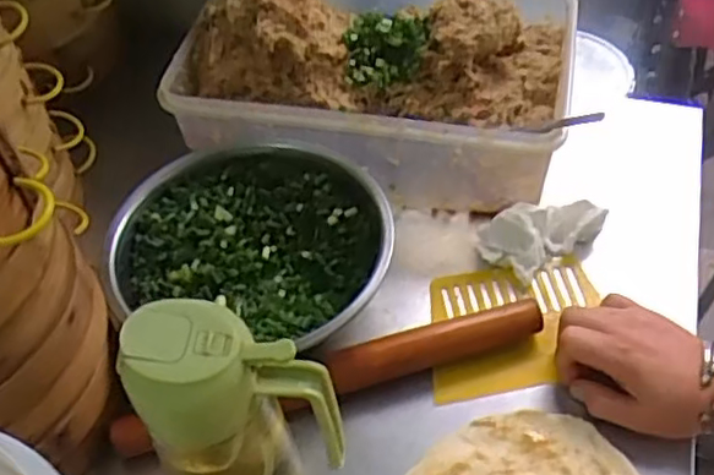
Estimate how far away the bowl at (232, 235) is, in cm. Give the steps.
Edge pixels: (104, 247), (393, 247)
Physical size: about 21.2 cm
Size in the image = 393 - 104 = 289 px
Focal length: about 770 px
Depth = focal length * physical size / size in the image = 770 * 21.2 / 289 = 56.5 cm
